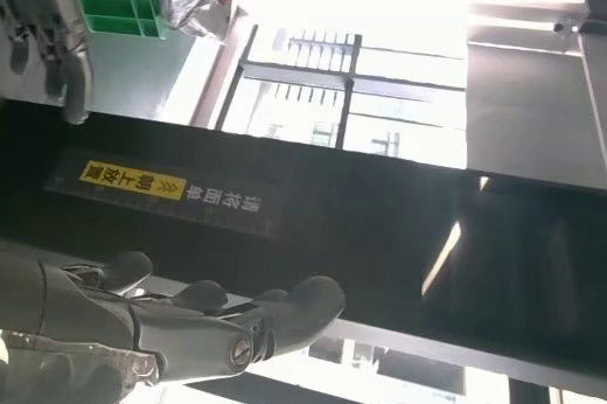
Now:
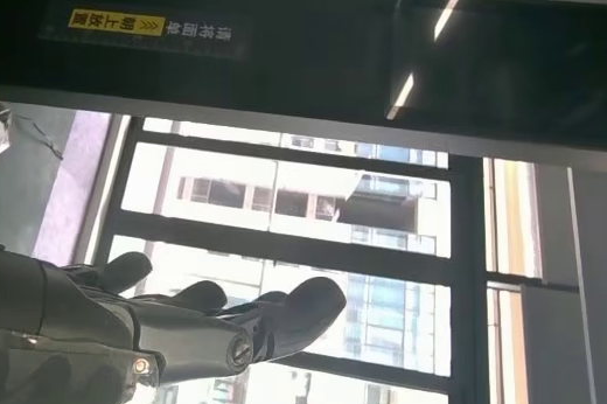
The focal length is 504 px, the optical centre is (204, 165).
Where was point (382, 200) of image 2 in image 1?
[425, 360]
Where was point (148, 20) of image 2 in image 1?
[168, 181]
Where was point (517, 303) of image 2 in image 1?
out of view
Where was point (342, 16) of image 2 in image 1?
[389, 196]
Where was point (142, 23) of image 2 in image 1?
[161, 184]
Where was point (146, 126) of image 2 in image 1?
hidden
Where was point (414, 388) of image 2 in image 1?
out of view
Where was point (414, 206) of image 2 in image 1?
[461, 370]
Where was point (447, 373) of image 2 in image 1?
out of view
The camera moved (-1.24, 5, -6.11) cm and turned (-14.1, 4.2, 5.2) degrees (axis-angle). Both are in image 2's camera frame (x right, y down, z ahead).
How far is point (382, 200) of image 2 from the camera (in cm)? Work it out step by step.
Same point in image 1: (425, 360)
Lens distortion: small
Without the rotation = (425, 360) rotated by (14.1, -4.2, -5.2) degrees = (381, 207)
Disparity in y = 207 - 200 = 7 px, too small to triangulate
Depth by eye ≈ 277.3 cm
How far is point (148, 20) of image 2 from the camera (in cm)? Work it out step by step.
Same point in image 1: (168, 181)
Lens distortion: small
Without the rotation = (168, 181) rotated by (14.1, -4.2, -5.2) degrees = (125, 60)
Disparity in y = 60 - 20 = 40 px
Pixels from centre = 60 - 165 = -105 px
Depth = (focal length × move down - pixels from centre × move ahead) / disparity = (504 × 5 - (-105) × (-6.11)) / 40 = (2520 - 641.55) / 40 = 1878.45 / 40 = 47.0 cm
